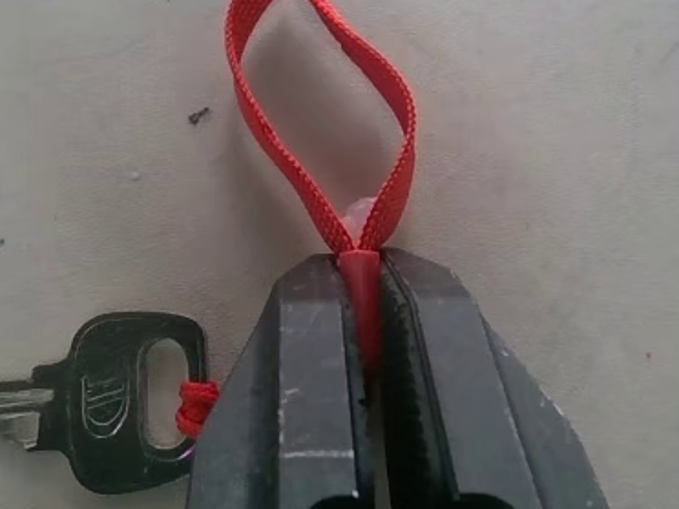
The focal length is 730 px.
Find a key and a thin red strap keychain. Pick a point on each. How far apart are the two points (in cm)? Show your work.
Key: at (79, 407), depth ≈ 10.5 cm
Thin red strap keychain: at (358, 256), depth ≈ 9.1 cm
Difference in the image plane ≈ 4.5 cm
Depth difference = 10.5 - 9.1 = 1.4 cm
Straight-line distance = √(difference in the image plane² + depth difference²) = √(4.5² + 1.4²) = 4.7 cm
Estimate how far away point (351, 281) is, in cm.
8.9
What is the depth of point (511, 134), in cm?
10.9
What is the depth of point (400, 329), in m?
0.078
